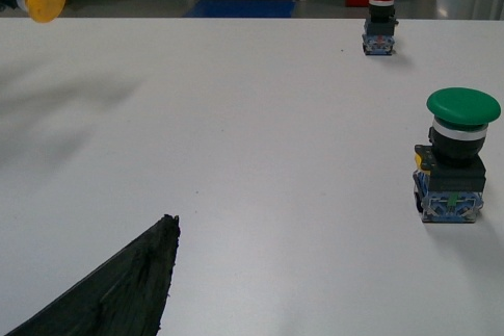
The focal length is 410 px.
sideways offset of the green button near [456, 105] from fingertips ... 2.7 in to the right
jaw tips to the green button near [456, 105] forward along the tool axis ... 4.7 in
